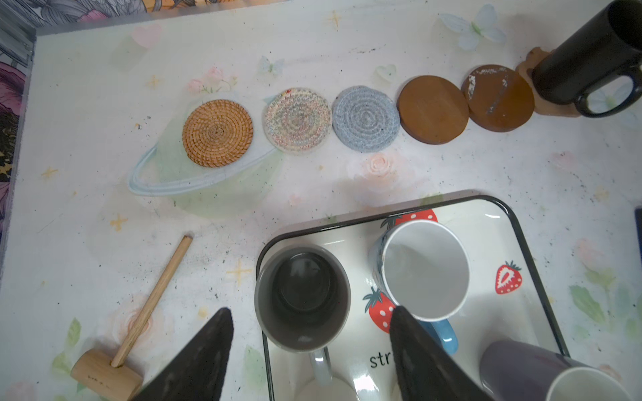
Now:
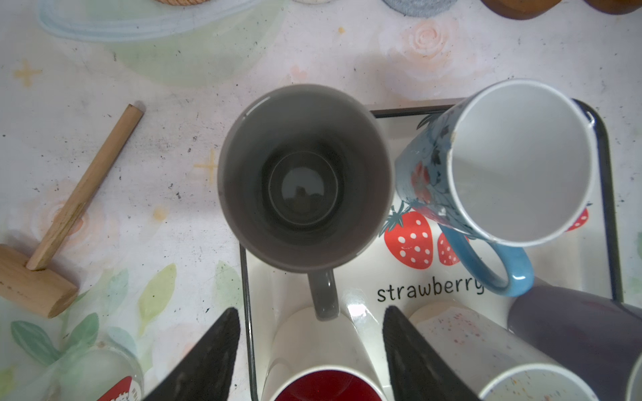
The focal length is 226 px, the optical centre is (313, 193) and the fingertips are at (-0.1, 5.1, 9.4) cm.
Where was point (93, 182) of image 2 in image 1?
[158, 294]
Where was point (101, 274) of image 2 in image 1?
[159, 366]
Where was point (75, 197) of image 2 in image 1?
[147, 307]
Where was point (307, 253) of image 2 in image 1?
[309, 335]
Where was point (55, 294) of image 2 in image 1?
[131, 386]
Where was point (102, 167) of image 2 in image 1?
[165, 282]
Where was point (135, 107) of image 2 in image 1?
[188, 236]
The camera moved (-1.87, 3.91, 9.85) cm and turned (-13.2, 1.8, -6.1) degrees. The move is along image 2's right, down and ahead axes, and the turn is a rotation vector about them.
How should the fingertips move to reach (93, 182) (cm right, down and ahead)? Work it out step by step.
In image 1: (158, 294)
Lens distortion: small
Without the rotation = (158, 294) rotated by (13.2, -1.8, 6.1) degrees = (151, 222)
Shift in x = 151 − 93 = 58 px
Pixels from centre = 151 − 313 = -162 px
Depth = (focal length × move right − pixels from centre × move ahead) ÷ shift = (226 × (-1.87) − (-162) × 9.85) ÷ 58 = (-422.62 − (-1595.7)) ÷ 58 = 1173.08 ÷ 58 = 20.2 cm
Right of the camera = (x − centre x) × depth ÷ focal length = (93 − 313) × 20.2 ÷ 226 = -19.7 cm
Down from the camera = (y − centre y) × depth ÷ focal length = (182 − 193) × 20.2 ÷ 226 = -1.0 cm
From the fingertips = (right, down, depth) − fingertips = (-19.7, -1.0, 20.2) − (-0.1, 5.1, 9.4) = (-19.6, -6.1, 10.8) cm
Between the fingers? no
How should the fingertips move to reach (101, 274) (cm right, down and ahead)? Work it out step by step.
In image 1: (159, 366)
Lens distortion: small
Without the rotation = (159, 366) rotated by (13.2, -1.8, 6.1) degrees = (155, 282)
Shift in x = 155 − 101 = 54 px
Pixels from centre = 155 − 313 = -158 px
Depth = (focal length × move right − pixels from centre × move ahead) ÷ shift = (226 × (-1.87) − (-158) × 9.85) ÷ 54 = (-422.62 − (-1556.3)) ÷ 54 = 1133.68 ÷ 54 = 21.0 cm
Right of the camera ≈ -19.7 cm
Down from the camera ≈ 7.2 cm
From the fingertips = (right, down, depth) − fingertips = (-19.7, 7.2, 21.0) − (-0.1, 5.1, 9.4) = (-19.6, 2.1, 11.6) cm
Between the fingers? no
